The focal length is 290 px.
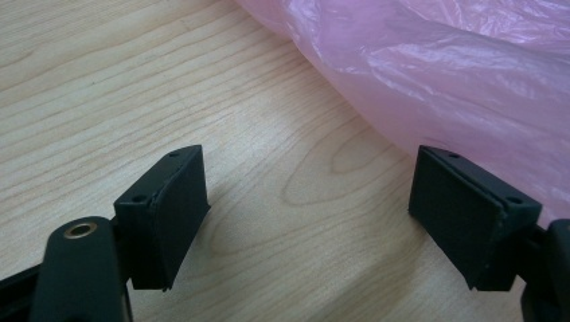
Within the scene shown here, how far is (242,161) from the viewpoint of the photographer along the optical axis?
11.4 cm

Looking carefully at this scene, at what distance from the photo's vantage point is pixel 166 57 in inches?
5.64

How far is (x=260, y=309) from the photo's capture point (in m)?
0.091

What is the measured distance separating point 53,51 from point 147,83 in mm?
58

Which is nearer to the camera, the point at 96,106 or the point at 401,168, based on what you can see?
the point at 401,168

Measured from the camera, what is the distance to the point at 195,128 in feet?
0.399

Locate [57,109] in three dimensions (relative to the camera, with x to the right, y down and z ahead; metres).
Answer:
(-0.101, -0.023, 0.128)

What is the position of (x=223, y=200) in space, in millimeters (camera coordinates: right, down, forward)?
(-22, 14, 107)

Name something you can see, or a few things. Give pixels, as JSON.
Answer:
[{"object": "bag", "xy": [445, 74]}]

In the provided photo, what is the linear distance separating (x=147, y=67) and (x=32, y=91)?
0.169 ft

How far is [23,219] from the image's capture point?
4.06 inches

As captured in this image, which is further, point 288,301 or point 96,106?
point 96,106

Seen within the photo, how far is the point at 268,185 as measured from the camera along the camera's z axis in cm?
11.0

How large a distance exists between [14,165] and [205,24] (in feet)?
0.350

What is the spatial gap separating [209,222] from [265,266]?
26 mm

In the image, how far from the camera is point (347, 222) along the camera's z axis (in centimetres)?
10.4

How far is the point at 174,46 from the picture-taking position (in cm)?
14.7

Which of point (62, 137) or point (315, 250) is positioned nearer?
point (315, 250)
